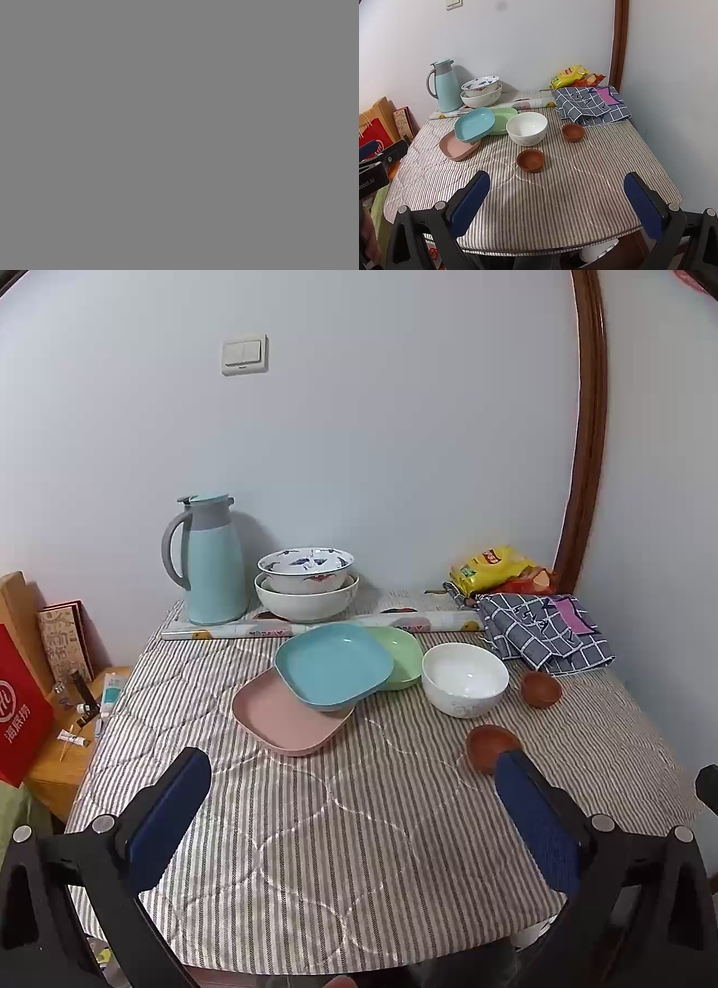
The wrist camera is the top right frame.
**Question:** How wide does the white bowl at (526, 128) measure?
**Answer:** 12.3 cm.

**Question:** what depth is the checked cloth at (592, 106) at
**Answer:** 58.2 cm.

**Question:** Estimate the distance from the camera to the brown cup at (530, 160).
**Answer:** 40.6 cm.

